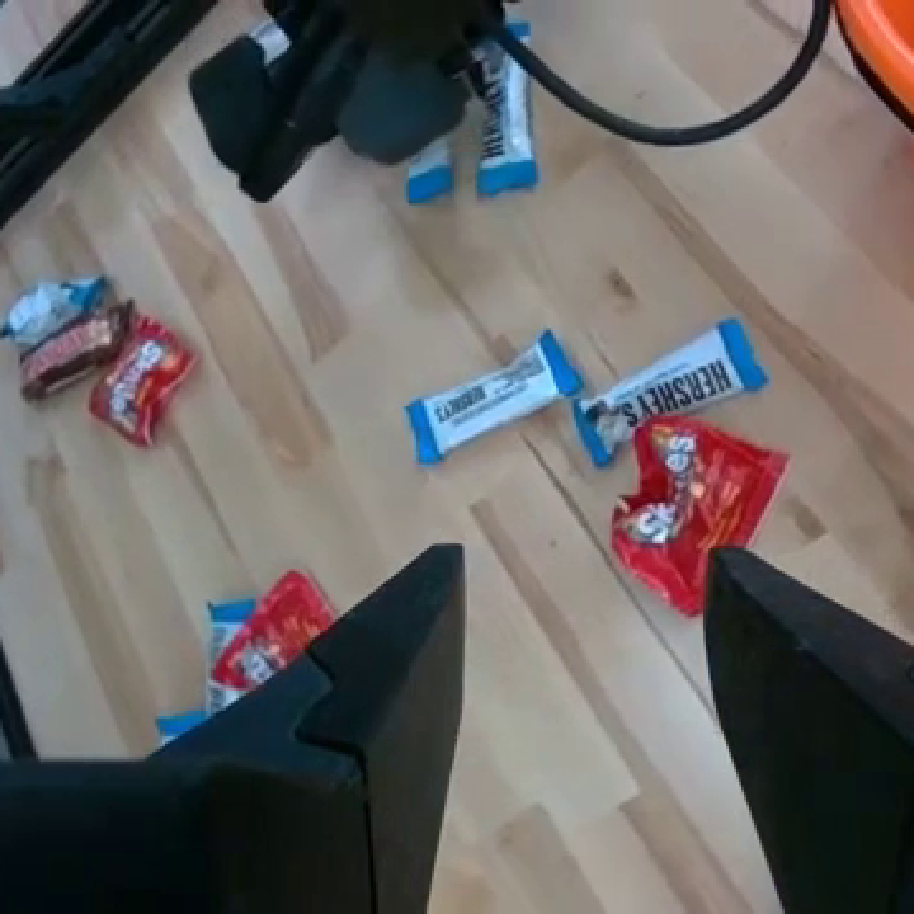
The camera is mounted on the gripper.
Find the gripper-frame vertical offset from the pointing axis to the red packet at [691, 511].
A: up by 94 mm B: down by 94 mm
B
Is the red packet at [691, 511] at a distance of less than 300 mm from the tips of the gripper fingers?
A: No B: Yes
B
